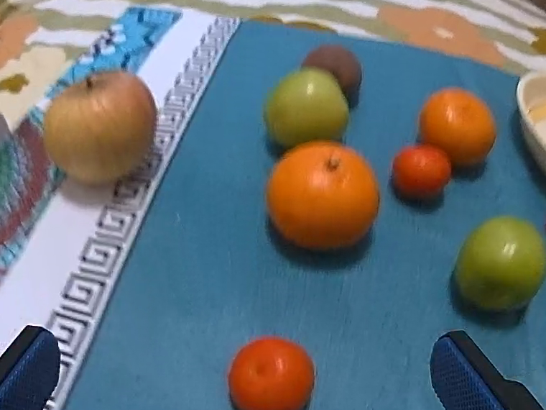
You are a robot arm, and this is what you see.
Suppose a bug flipped the camera feed horizontally. Would the larger orange seen at (323,198) then show up to the left or right of the green apple seen at (499,272)?
A) left B) right
B)
Knock the larger orange seen at (323,198) into the green apple seen at (499,272): which way does the green apple seen at (499,272) go on camera, left or right?
A) left B) right
B)
